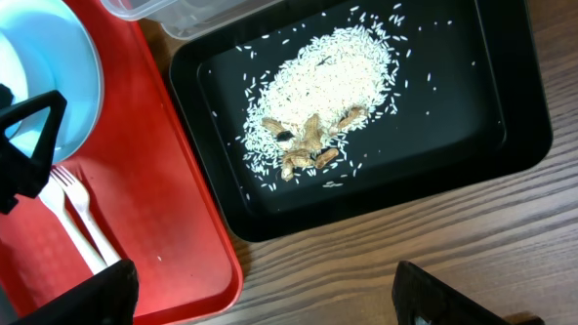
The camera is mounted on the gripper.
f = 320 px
closer to gripper tips (the black tray at pixel <466, 135>, the light blue bowl at pixel <43, 28>)	The black tray
